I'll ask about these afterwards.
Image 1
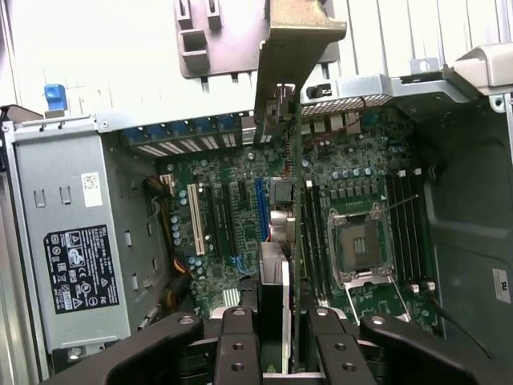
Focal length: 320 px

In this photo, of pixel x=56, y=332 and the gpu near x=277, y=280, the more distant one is pixel x=56, y=332.
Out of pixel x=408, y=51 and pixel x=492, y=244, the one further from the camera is pixel x=408, y=51.
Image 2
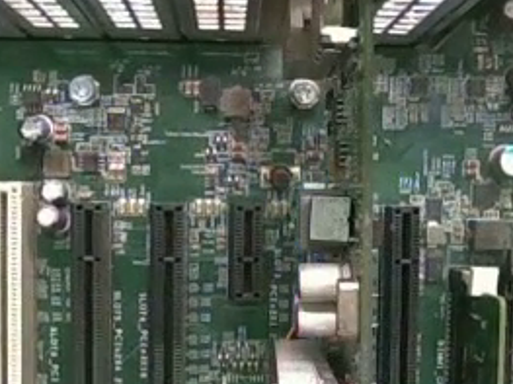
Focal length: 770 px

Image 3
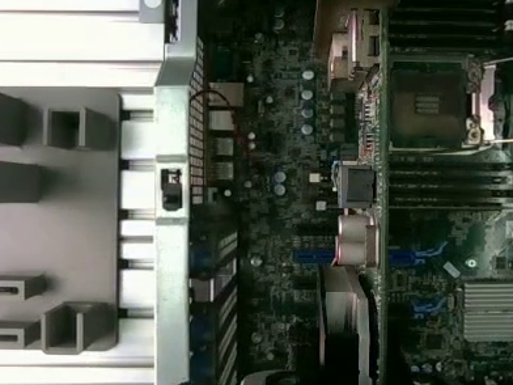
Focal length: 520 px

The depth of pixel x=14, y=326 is 413 mm.
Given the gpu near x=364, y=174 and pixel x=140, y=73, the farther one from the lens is pixel x=140, y=73.
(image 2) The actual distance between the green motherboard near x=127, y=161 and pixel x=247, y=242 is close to 39 mm.
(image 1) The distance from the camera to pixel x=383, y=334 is 95 mm.
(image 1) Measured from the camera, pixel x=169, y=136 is 282 mm away.
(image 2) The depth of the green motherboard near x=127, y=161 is 205 mm.
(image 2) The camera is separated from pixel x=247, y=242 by 201 mm.
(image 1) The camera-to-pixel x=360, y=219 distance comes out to 397 mm.
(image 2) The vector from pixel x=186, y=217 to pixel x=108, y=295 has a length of 29 mm.
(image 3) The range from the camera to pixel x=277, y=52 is 394 mm.
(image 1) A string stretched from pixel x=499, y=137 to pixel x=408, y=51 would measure 211 mm.
